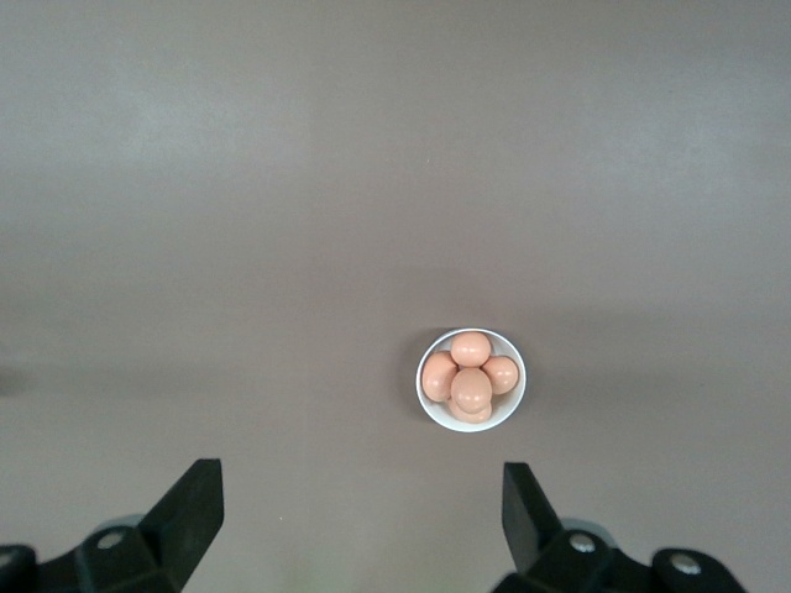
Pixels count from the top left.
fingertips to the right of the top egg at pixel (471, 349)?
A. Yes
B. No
B
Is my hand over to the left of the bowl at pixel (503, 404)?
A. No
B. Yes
B
